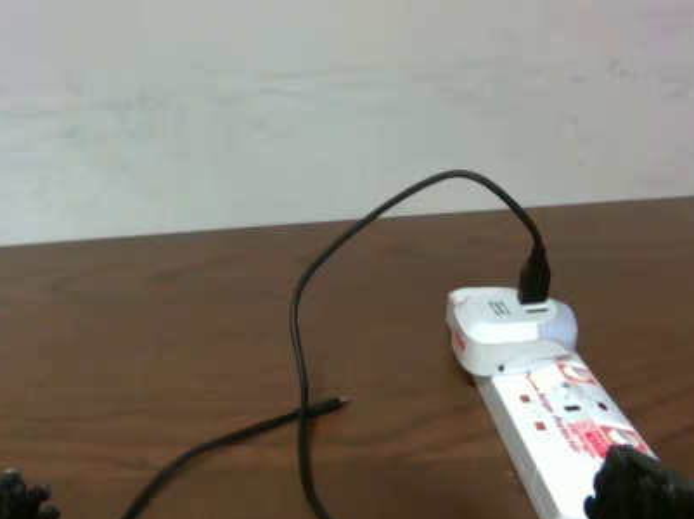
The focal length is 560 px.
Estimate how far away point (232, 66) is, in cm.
53.3
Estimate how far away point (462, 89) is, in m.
0.544
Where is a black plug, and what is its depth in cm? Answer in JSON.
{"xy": [533, 286], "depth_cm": 33.6}
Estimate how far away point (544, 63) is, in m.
0.532
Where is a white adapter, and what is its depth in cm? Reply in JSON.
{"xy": [561, 422], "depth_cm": 29.4}
